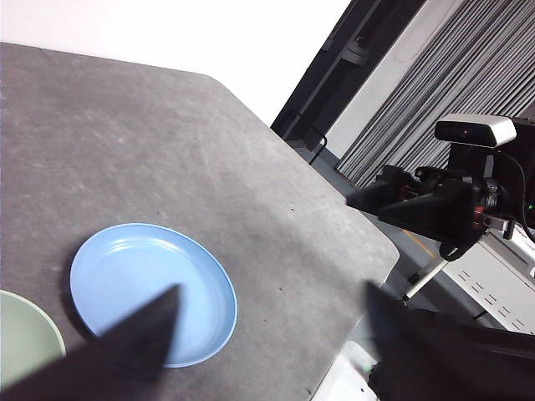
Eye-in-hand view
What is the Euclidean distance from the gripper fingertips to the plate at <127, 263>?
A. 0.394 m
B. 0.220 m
A.

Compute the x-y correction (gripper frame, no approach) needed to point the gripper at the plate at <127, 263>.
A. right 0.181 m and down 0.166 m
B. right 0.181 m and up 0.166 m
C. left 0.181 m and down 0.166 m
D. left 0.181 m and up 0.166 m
C.

